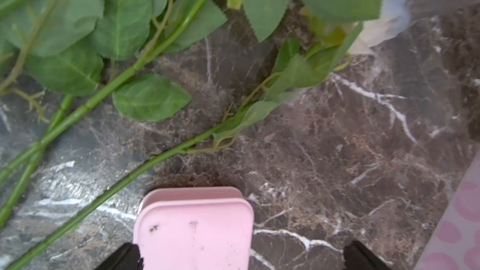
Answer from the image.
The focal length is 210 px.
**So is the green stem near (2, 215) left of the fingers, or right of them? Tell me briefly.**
That's left.

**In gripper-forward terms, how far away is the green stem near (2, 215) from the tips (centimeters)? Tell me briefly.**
Still 3.6 cm.

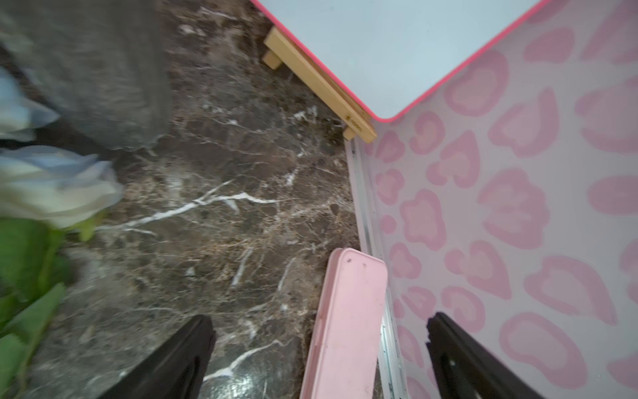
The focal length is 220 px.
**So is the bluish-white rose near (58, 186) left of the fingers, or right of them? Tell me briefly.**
That's left.

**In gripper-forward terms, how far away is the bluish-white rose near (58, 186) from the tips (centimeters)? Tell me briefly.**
Still 7.5 cm.

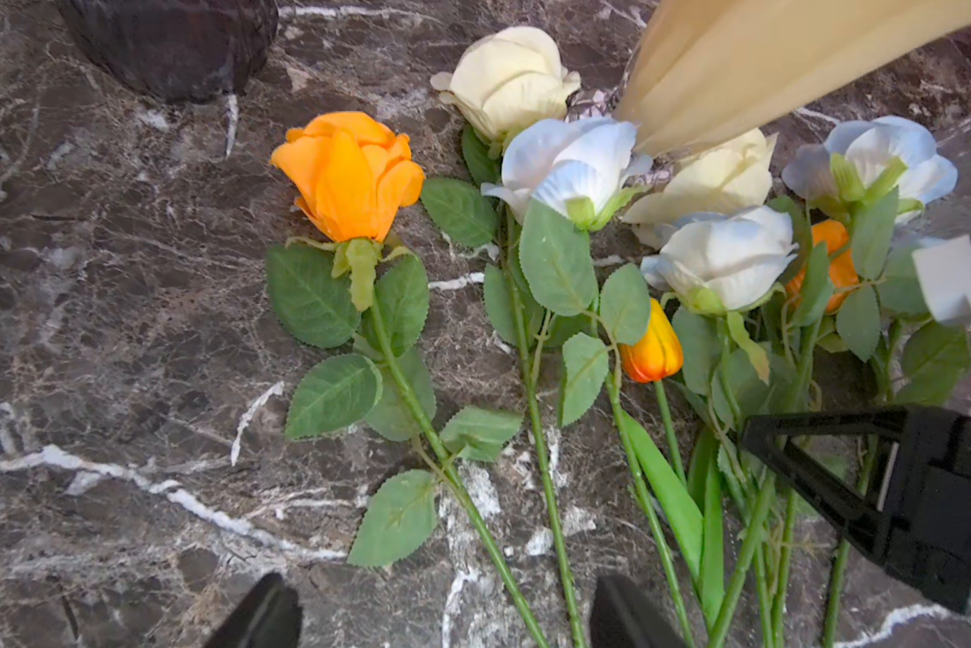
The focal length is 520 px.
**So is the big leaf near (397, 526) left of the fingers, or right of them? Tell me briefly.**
That's left.

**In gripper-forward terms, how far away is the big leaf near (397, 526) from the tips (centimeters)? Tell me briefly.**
Still 12.1 cm.

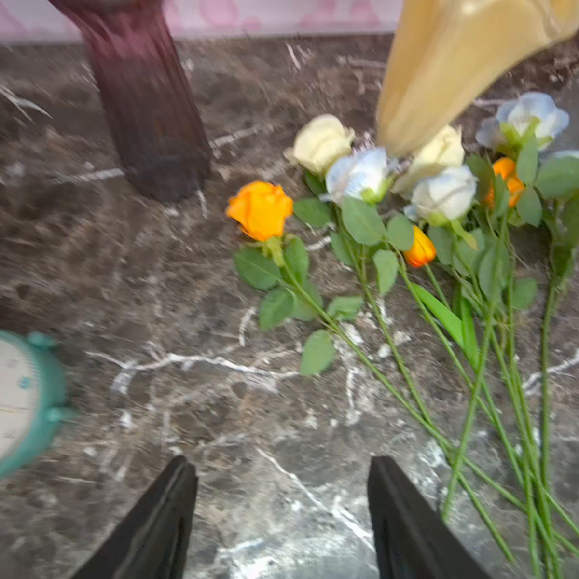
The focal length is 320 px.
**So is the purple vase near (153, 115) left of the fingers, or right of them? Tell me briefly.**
That's left.

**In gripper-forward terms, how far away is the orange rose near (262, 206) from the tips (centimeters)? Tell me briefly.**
Still 28.1 cm.

